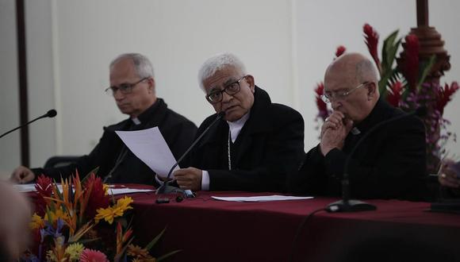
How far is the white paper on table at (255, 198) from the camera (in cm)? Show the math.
Endpoints: (213, 199), (313, 197)
Real size ≈ 39.2 cm
Size in pixels = √((313 − 213)² + (199 − 197)²) = 100 px
Focal length ≈ 1560 px
Distance = focal length × real size ÷ size in pixels = 1560 × 39.2 ÷ 100 = 611.5 cm
